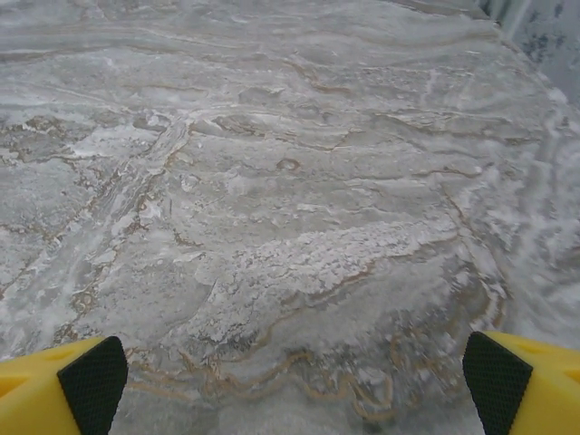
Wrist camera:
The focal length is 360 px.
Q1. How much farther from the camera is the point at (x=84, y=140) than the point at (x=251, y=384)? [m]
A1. 0.09 meters

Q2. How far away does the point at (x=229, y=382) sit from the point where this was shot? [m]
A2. 0.15 meters

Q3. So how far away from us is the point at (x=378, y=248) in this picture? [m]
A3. 0.19 meters

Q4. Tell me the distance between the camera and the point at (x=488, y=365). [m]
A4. 0.08 meters

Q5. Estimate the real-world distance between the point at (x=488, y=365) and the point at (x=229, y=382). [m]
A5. 0.10 meters

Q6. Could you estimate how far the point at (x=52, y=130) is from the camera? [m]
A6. 0.24 meters

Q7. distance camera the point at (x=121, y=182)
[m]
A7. 0.22 meters

